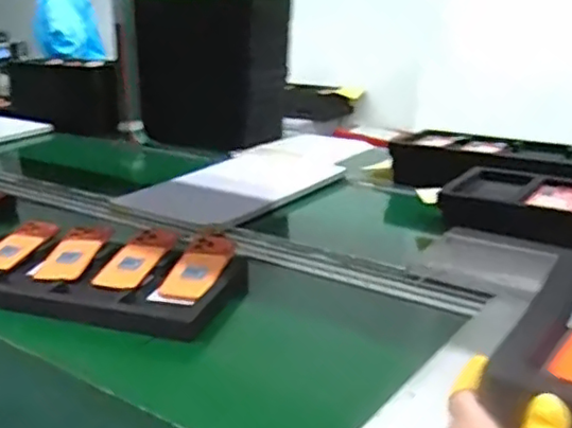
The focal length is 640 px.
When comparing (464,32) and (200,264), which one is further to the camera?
(464,32)

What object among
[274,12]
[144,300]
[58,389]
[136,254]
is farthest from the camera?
[274,12]

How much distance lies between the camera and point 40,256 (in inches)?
40.90

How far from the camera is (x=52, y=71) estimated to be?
2115mm

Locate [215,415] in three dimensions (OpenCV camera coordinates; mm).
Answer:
(-82, 236, 746)

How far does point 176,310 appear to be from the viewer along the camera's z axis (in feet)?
2.905

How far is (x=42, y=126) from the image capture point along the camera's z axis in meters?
2.025

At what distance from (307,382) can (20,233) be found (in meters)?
0.599

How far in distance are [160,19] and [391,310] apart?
1193mm

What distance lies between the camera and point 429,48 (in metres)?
2.740

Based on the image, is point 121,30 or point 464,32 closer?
point 121,30

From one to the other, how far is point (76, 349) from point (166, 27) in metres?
1.186

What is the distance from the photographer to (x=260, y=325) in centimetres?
88.7

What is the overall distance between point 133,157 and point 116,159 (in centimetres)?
5.9

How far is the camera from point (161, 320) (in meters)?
0.862

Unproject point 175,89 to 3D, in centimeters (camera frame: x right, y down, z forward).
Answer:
(-31.6, -35.7, 181.9)

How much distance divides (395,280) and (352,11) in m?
1.875

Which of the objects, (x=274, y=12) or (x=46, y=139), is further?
(x=46, y=139)

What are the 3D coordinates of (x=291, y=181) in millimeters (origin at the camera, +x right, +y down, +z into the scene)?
(12, -77, 1527)

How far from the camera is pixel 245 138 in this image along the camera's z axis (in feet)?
6.270

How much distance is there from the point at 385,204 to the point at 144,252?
2.188 ft

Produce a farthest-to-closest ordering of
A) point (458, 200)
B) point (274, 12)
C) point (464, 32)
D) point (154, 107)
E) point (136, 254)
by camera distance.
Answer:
1. point (464, 32)
2. point (154, 107)
3. point (274, 12)
4. point (458, 200)
5. point (136, 254)

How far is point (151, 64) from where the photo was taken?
1811 mm
